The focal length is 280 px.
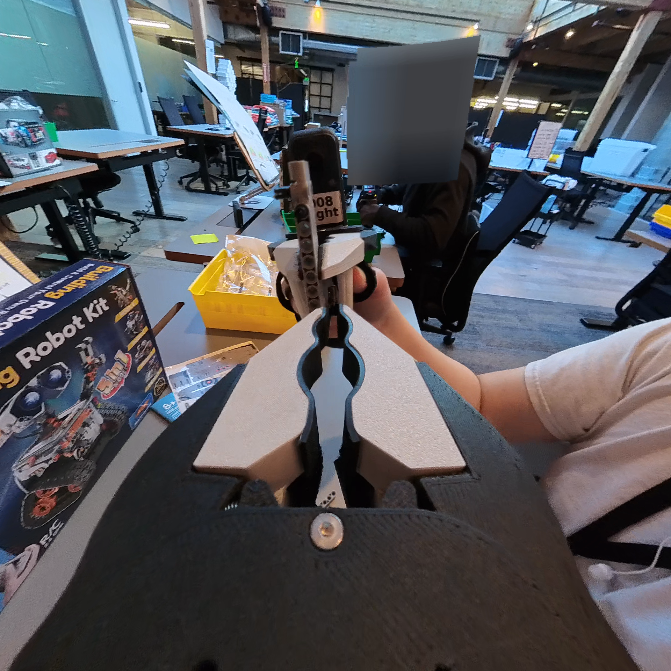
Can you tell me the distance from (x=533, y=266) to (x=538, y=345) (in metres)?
1.634

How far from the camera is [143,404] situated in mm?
428

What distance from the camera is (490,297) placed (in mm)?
2411

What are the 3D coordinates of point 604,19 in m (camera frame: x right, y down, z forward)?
(4.386, -5.163, 4.598)

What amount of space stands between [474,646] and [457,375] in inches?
15.04

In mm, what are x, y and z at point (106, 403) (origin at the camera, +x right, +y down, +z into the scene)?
(-286, 85, 352)

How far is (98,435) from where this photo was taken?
0.346 metres

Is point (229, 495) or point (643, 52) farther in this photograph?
point (643, 52)

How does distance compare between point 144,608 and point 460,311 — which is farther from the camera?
point 460,311

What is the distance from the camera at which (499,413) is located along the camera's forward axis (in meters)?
0.383

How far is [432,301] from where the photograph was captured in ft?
4.362

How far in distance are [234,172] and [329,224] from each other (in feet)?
17.155

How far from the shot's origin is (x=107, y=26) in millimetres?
4499

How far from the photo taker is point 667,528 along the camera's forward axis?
0.800 feet

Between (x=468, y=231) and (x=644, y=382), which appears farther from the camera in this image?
(x=468, y=231)

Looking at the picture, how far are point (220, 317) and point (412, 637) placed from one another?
620 millimetres

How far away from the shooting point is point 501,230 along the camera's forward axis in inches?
44.52
